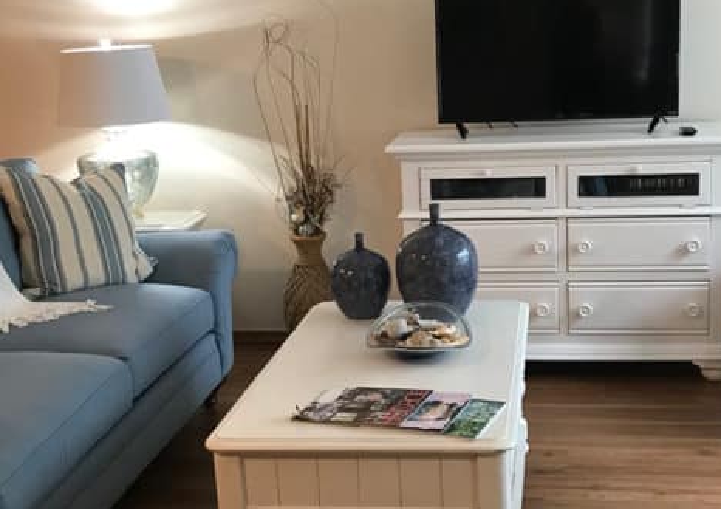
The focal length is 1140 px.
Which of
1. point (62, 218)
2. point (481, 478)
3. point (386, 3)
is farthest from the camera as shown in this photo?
point (386, 3)

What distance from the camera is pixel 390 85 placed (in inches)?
175

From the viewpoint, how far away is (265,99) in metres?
4.55

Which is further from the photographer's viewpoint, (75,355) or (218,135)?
(218,135)

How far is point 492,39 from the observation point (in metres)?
4.02

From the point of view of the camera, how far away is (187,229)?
4.34 meters

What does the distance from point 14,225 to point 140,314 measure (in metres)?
0.60

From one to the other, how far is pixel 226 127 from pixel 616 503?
232cm

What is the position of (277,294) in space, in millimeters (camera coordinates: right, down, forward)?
(-342, 167, 4723)

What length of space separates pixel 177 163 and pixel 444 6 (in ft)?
4.36

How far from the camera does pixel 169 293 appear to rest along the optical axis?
3.50 m

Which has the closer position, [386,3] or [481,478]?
[481,478]

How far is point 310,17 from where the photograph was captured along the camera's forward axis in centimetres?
444

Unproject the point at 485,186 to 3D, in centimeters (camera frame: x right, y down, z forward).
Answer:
(44, -24, 398)

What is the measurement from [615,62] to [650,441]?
1.34 meters

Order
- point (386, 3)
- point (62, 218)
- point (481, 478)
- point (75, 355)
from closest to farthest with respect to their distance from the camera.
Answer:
point (481, 478)
point (75, 355)
point (62, 218)
point (386, 3)

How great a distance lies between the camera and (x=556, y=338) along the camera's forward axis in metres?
4.02

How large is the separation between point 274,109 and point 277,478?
2.44 m

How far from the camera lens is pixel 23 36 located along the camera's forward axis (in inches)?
185

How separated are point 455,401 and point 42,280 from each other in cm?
160

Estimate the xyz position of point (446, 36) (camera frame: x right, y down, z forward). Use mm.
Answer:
(304, -772, 4037)

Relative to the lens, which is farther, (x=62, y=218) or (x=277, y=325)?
(x=277, y=325)

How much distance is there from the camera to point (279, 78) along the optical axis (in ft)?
14.8
